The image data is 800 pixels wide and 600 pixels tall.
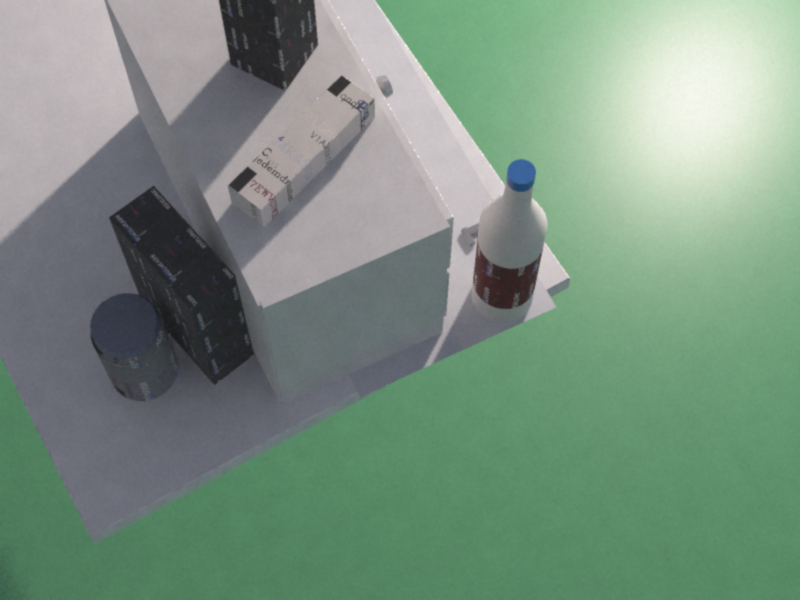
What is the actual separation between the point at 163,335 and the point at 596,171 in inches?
46.93

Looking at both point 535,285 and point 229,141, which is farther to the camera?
point 535,285

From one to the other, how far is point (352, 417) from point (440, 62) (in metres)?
0.731

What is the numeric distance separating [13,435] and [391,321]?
0.989 metres

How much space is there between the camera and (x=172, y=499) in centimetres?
164.6

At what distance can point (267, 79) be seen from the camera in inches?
60.44

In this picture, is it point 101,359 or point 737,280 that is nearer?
point 101,359

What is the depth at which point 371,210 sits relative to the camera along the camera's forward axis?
147.5 centimetres

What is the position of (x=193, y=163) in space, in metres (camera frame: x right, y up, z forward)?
(-0.220, 0.146, 1.498)

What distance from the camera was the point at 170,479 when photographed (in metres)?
1.635

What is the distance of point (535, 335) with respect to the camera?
2.421 metres

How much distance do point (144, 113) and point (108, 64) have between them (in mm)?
161

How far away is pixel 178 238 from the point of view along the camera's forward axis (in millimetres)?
1519

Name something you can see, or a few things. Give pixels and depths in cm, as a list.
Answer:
- bottle (509, 248): 154.7 cm

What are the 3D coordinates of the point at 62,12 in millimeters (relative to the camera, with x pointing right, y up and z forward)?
(-460, 392, 1915)

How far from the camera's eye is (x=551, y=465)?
232.2cm

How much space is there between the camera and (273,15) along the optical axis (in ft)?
4.642

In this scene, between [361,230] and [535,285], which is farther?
[535,285]
